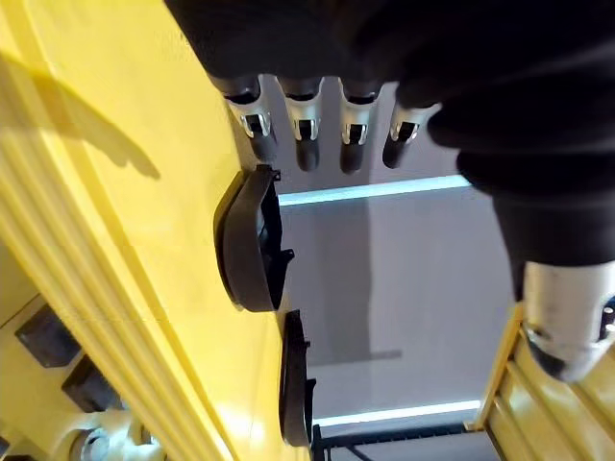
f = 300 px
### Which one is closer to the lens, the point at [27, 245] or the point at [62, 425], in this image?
The point at [27, 245]

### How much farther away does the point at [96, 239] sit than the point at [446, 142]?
7.0 centimetres

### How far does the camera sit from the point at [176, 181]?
21.7 centimetres

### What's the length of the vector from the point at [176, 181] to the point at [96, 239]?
8.7 centimetres

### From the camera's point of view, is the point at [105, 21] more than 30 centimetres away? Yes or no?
No

